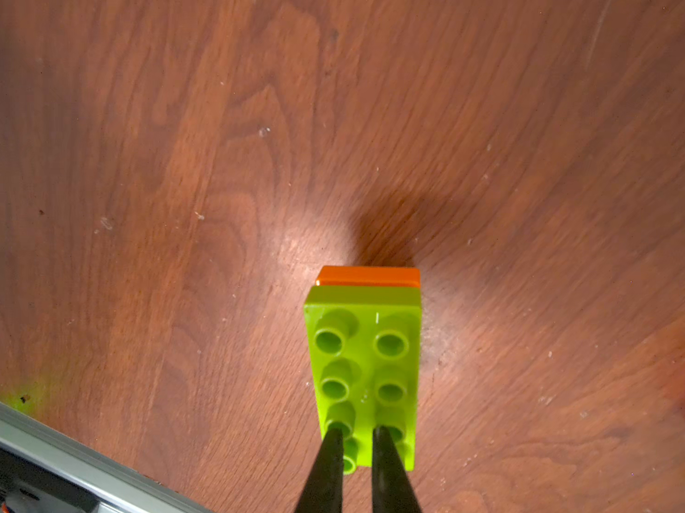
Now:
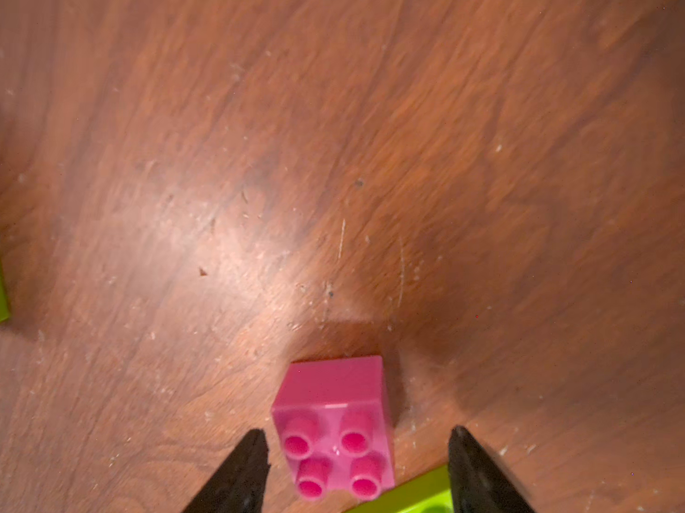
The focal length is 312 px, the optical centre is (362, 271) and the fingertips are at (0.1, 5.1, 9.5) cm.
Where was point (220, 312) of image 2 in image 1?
[630, 326]
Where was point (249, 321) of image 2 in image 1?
[659, 329]
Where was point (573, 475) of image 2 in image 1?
out of view
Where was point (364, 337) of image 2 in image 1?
out of view
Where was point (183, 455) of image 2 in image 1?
[542, 451]
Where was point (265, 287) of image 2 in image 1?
out of view
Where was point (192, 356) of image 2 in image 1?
[585, 366]
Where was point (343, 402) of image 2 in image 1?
out of view
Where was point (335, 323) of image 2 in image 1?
out of view
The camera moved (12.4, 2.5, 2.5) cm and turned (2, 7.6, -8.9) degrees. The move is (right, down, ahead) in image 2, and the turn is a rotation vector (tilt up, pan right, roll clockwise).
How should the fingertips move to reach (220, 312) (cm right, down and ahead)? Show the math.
In image 1: (630, 326)
Lens distortion: small
Without the rotation = (630, 326) rotated by (-2, -7.6, 8.9) degrees = (556, 366)
Parallax in x = 556 - 220 = 336 px
Pixels from centre = 556 - 362 = 194 px
Depth = (focal length × move right - pixels from centre × move ahead) / parallax = (312 × 12.4 - 194 × 2.5) / 336 = (3868.8 - 485) / 336 = 3383.8 / 336 = 10.1 cm
Right of the camera = (x - centre x) × depth / focal length = (220 - 362) × 10.1 / 312 = -4.6 cm
Down from the camera = (y - centre y) × depth / focal length = (312 - 271) × 10.1 / 312 = 1.3 cm
Offset = (right, down, depth) - fingertips = (-4.6, 1.3, 10.1) - (0.1, 5.1, 9.5) = (-4.7, -3.8, 0.6) cm
Between the fingers? no
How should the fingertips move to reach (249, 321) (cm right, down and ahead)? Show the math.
In image 1: (659, 329)
Lens distortion: small
Without the rotation = (659, 329) rotated by (-2, -7.6, 8.9) degrees = (579, 372)
Parallax in x = 579 - 249 = 330 px
Pixels from centre = 579 - 362 = 217 px
Depth = (focal length × move right - pixels from centre × move ahead) / parallax = (312 × 12.4 - 217 × 2.5) / 330 = (3868.8 - 542.5) / 330 = 3326.3 / 330 = 10.1 cm
Right of the camera = (x - centre x) × depth / focal length = (249 - 362) × 10.1 / 312 = -3.7 cm
Down from the camera = (y - centre y) × depth / focal length = (321 - 271) × 10.1 / 312 = 1.6 cm
Offset = (right, down, depth) - fingertips = (-3.7, 1.6, 10.1) - (0.1, 5.1, 9.5) = (-3.8, -3.5, 0.6) cm
Between the fingers? no
